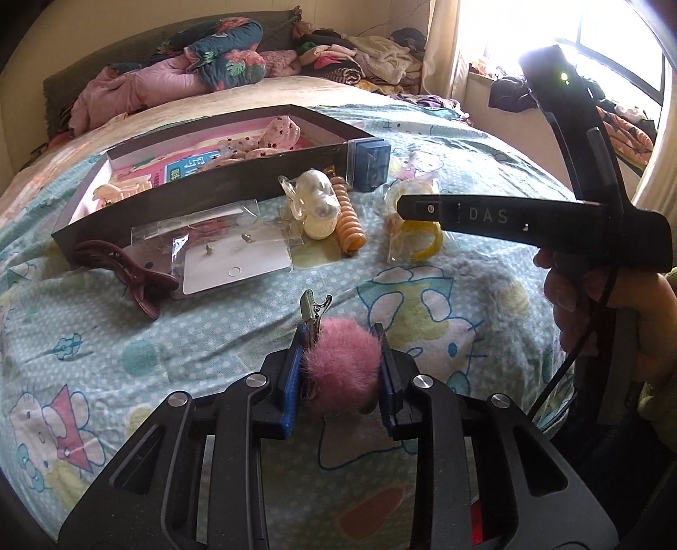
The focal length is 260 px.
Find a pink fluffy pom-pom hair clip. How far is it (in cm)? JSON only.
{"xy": [343, 364], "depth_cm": 8.7}
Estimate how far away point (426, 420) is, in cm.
6.3
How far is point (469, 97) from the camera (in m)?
1.44
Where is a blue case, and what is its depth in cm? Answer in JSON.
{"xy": [372, 165], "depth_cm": 20.6}
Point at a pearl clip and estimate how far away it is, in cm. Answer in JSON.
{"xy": [317, 203], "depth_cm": 15.8}
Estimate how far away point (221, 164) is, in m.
0.20
